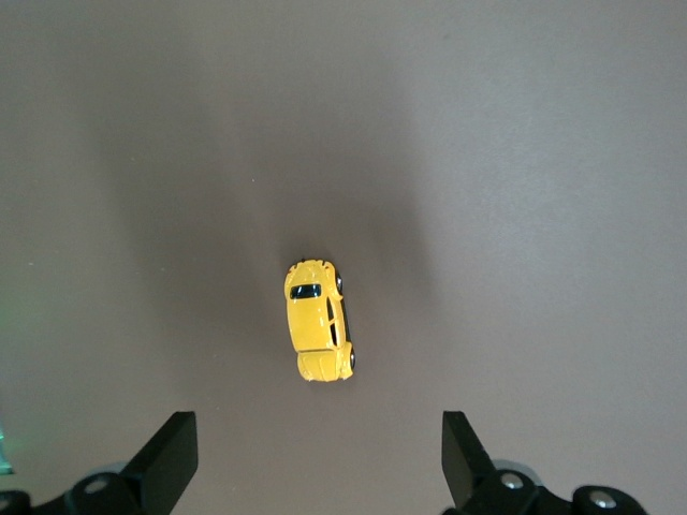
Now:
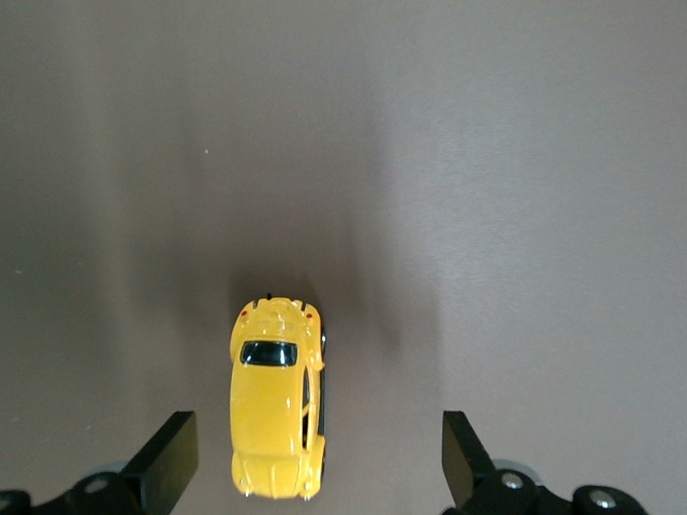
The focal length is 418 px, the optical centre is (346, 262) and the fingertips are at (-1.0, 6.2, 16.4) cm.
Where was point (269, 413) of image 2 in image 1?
[311, 325]
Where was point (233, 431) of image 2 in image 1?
[293, 340]
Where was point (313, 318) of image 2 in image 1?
[329, 268]
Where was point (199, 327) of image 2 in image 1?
[259, 279]
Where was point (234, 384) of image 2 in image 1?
[289, 311]
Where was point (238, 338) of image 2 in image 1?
[288, 285]
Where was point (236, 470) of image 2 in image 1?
[300, 365]
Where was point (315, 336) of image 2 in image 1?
[331, 279]
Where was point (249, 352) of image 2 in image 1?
[294, 292]
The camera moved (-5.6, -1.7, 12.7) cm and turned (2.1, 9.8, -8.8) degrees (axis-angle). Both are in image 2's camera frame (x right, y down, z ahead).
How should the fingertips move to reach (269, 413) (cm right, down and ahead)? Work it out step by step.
Same point in image 1: (311, 325)
Lens distortion: small
With the camera's turn undone = (311, 325) rotated by (-2.1, -9.8, 8.8) degrees = (226, 331)
Shift in y = 331 − 413 = -82 px
Pixels from centre = 331 − 262 = 69 px
Depth = (focal length × move down − pixels from centre × move ahead) ÷ shift = (418 × (-1.7) − 69 × 12.7) ÷ (-82) = (-710.6 − 876.3) ÷ (-82) = -1586.9 ÷ (-82) = 19.4 cm
Right of the camera = (x − centre x) × depth ÷ focal length = (269 − 346) × 19.4 ÷ 418 = -3.6 cm
Down from the camera = (y − centre y) × depth ÷ focal length = (413 − 262) × 19.4 ÷ 418 = 7.0 cm
From the fingertips = (right, down, depth) − fingertips = (-3.6, 7.0, 19.4) − (-1.0, 6.2, 16.4) = (-2.6, 0.8, 3.0) cm
Between the fingers? no
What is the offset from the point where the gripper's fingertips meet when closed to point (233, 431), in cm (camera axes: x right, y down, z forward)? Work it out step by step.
Same point in image 1: (293, 340)
Lens distortion: small
With the camera's turn undone = (293, 340) rotated by (-2.1, -9.8, 8.8) degrees = (204, 344)
Shift in y = 344 − 431 = -87 px
Pixels from centre = 344 − 262 = 82 px
Depth = (focal length × move down − pixels from centre × move ahead) ÷ shift = (418 × (-1.7) − 82 × 12.7) ÷ (-87) = (-710.6 − 1041.4) ÷ (-87) = -1752 ÷ (-87) = 20.1 cm
Right of the camera = (x − centre x) × depth ÷ focal length = (233 − 346) × 20.1 ÷ 418 = -5.4 cm
Down from the camera = (y − centre y) × depth ÷ focal length = (431 − 262) × 20.1 ÷ 418 = 8.1 cm
From the fingertips = (right, down, depth) − fingertips = (-5.4, 8.1, 20.1) − (-1.0, 6.2, 16.4) = (-4.4, 1.9, 3.7) cm
Between the fingers? no
